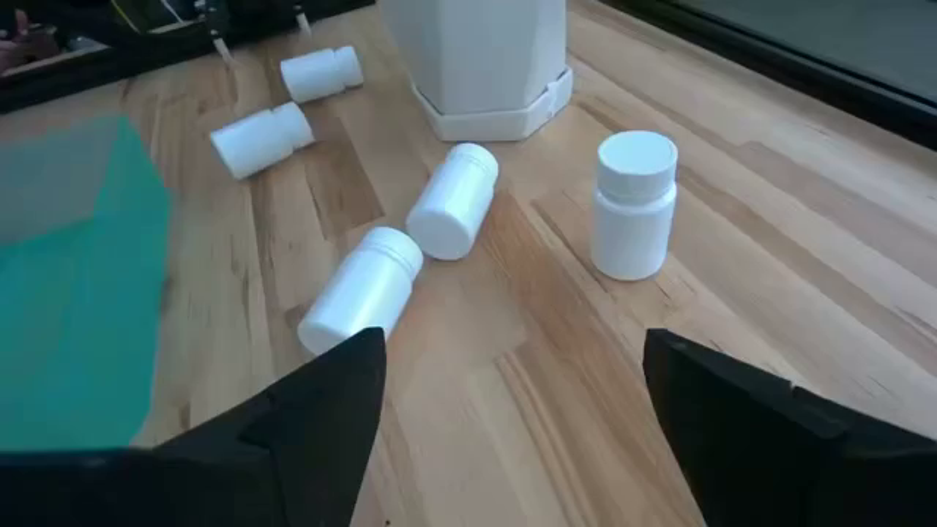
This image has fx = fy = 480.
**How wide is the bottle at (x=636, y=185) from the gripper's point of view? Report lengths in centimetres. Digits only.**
3.6

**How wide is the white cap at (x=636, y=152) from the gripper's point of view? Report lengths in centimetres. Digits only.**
3.3

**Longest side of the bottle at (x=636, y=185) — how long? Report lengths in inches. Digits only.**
3.0

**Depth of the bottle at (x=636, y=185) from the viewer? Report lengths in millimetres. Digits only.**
211

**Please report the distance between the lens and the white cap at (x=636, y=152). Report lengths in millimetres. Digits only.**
219

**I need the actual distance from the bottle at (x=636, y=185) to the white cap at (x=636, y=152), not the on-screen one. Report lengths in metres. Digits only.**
0.018

